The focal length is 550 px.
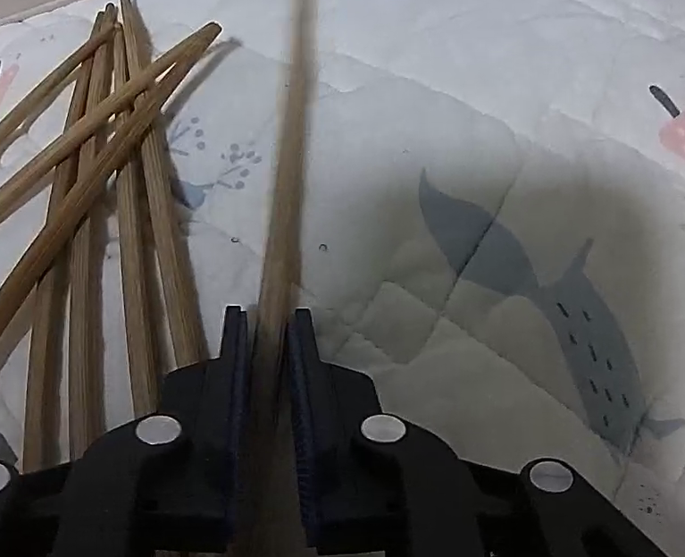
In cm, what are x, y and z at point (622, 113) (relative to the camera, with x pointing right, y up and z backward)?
(9.2, 4.8, -15.6)

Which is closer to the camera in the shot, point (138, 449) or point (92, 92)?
point (138, 449)

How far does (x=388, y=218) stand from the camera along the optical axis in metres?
0.15

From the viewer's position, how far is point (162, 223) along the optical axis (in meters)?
0.15

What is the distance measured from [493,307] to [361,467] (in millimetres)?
66

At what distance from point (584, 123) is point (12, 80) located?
8.89 inches

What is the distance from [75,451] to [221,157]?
97 mm

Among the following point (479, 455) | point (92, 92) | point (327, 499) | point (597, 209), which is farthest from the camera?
point (92, 92)

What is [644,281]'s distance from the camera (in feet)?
0.42

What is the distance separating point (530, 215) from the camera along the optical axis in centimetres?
14.2

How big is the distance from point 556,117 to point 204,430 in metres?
0.14

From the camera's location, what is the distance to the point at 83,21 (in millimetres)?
212

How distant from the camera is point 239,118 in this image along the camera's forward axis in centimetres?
17.1

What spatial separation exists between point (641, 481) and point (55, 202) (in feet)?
0.59

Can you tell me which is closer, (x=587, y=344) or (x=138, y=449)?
(x=138, y=449)

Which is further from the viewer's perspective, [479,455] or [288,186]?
[288,186]

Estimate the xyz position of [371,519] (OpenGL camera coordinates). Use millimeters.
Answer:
(5, -33, -70)

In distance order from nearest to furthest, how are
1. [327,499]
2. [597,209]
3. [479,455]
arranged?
[327,499], [479,455], [597,209]

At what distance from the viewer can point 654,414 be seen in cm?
11.3

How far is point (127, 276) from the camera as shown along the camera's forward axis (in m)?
0.14

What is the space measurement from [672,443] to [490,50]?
13.8 cm

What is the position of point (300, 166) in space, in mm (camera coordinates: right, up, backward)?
(-12, 32, -157)

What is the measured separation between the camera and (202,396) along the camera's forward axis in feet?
0.30
